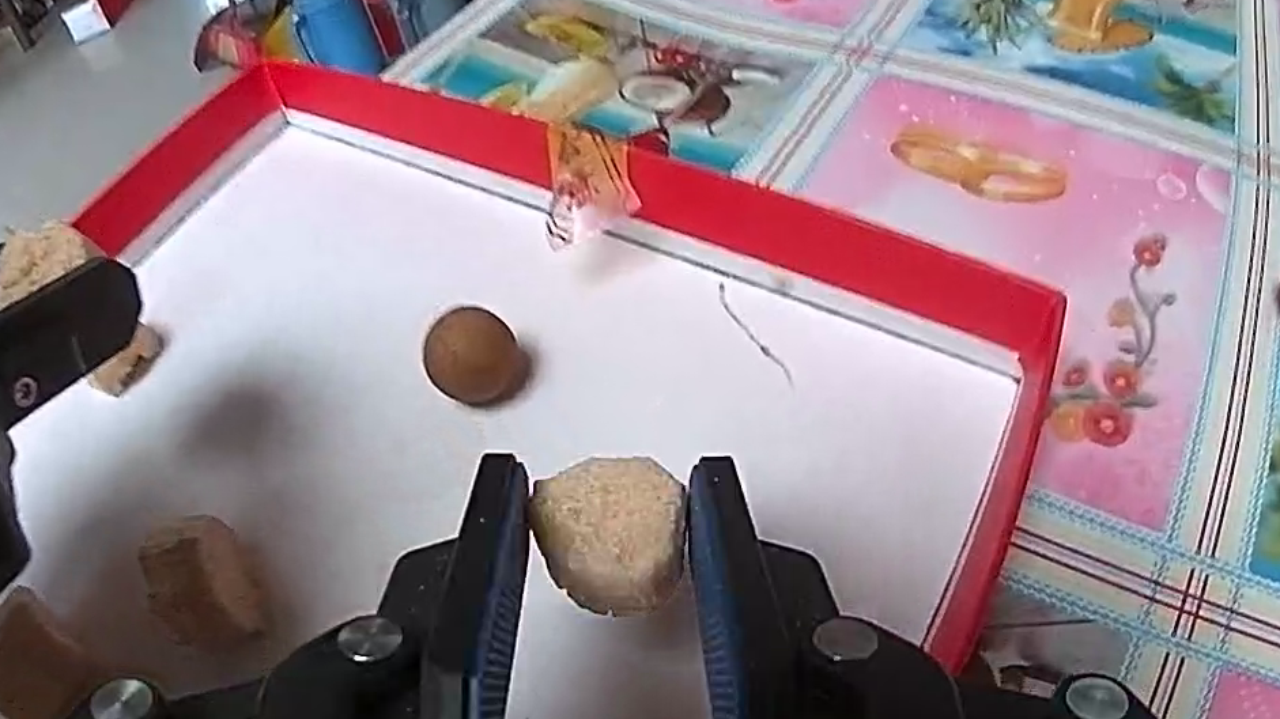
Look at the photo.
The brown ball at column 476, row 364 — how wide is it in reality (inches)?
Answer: 0.9 in or so.
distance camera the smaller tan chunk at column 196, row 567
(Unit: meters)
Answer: About 0.141 m.
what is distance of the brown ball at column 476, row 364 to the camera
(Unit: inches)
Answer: Estimated at 7.0 in.
